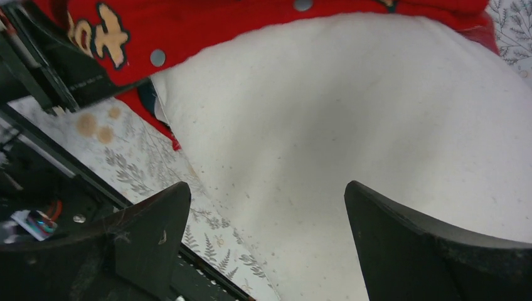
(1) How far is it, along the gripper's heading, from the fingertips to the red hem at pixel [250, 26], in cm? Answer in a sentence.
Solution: Along where the gripper points, the separation between its tips and the red hem at pixel [250, 26] is 12.6 cm.
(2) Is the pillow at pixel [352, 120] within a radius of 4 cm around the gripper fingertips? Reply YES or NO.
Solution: NO
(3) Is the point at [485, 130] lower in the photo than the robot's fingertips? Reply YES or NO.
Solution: NO.
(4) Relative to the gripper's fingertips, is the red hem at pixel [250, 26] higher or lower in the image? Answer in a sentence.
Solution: The red hem at pixel [250, 26] is higher in the image.
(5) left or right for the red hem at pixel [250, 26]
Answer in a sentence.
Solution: Measured against the claw, the red hem at pixel [250, 26] lies left.
